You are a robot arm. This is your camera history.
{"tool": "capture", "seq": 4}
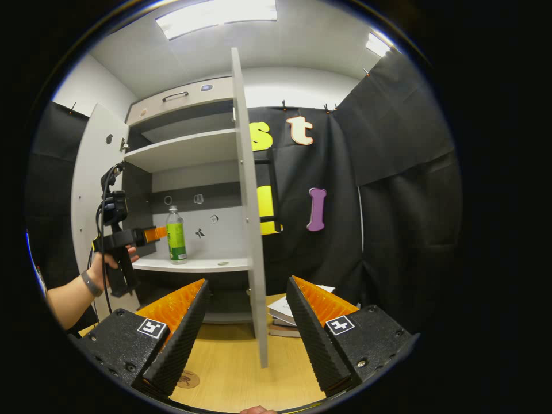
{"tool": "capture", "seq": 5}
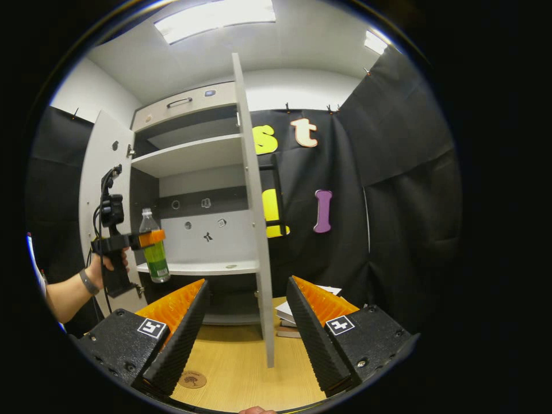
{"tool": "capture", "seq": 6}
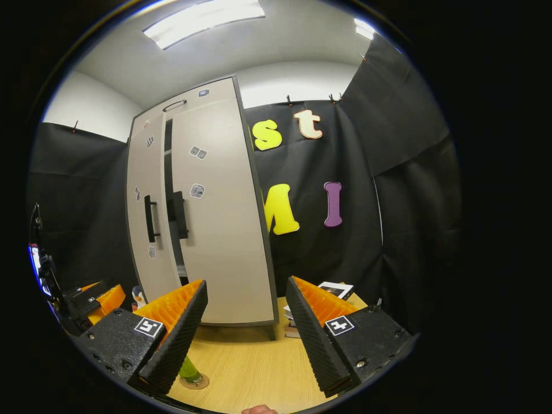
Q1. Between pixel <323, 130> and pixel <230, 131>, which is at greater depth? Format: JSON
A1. {"estimate": "pixel <323, 130>"}

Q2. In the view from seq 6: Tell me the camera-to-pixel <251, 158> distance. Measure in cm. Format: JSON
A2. {"estimate_cm": 45.8}

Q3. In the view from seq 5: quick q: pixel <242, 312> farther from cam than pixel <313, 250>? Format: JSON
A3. {"estimate": false}

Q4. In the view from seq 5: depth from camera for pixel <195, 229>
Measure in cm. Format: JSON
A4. {"estimate_cm": 76.3}

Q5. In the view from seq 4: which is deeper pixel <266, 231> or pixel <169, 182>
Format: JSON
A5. {"estimate": "pixel <266, 231>"}

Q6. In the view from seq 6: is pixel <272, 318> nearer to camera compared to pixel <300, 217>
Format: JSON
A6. {"estimate": true}

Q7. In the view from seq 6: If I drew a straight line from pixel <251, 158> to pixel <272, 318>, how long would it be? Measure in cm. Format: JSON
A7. {"estimate_cm": 51.9}

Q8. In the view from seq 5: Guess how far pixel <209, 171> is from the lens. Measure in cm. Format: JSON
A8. {"estimate_cm": 78.9}

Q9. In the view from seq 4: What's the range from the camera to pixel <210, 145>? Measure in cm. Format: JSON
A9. {"estimate_cm": 57.2}

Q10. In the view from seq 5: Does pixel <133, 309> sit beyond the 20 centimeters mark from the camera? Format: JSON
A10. {"estimate": true}

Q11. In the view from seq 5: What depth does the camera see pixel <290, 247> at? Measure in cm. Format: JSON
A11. {"estimate_cm": 100.7}

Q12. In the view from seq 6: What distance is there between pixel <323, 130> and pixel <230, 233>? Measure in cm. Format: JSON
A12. {"estimate_cm": 101.8}

